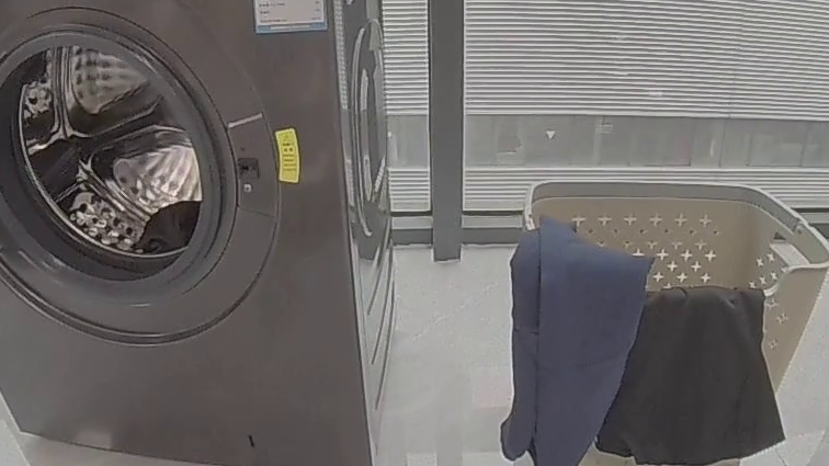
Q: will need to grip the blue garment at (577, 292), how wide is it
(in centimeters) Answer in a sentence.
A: To grasp the blue garment at (577, 292), the gripper must open about 12.0 centimetres.
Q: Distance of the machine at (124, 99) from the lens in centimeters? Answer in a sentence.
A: The image puts the machine at (124, 99) at a depth of 84.0 centimetres.
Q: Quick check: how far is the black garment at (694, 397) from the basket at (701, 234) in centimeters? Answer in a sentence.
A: Going straight from the black garment at (694, 397) to the basket at (701, 234) covers 30.7 centimetres.
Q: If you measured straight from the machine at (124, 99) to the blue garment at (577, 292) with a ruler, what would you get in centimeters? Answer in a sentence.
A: The direct distance between the machine at (124, 99) and the blue garment at (577, 292) works out to 74.1 centimetres.
